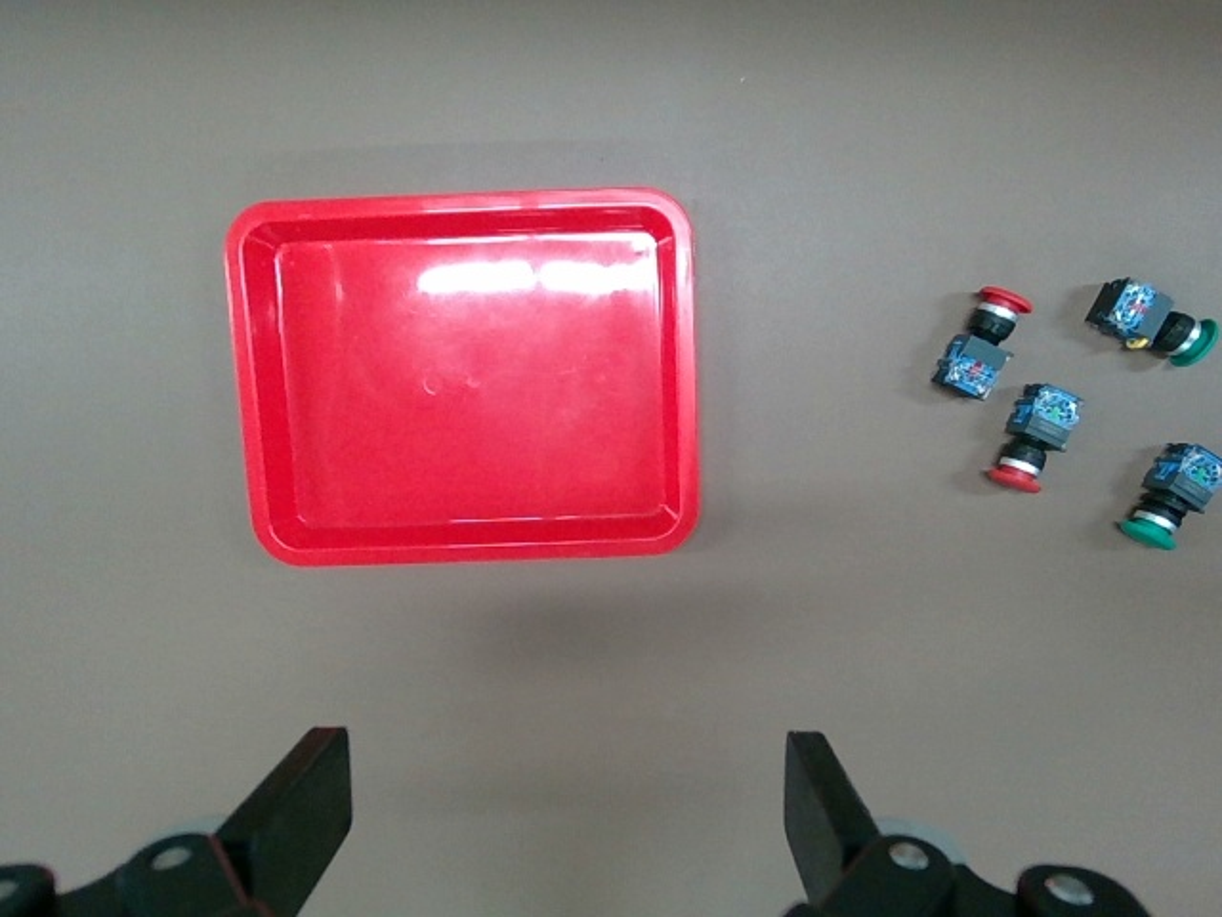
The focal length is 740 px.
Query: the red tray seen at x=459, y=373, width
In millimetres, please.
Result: Roughly 331 mm.
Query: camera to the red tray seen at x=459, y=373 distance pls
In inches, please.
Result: Roughly 22.0 in.
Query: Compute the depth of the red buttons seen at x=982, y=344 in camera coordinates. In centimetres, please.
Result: It's roughly 53.3 cm from the lens.
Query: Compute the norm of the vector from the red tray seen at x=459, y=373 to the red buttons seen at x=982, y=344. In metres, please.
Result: About 0.385 m.
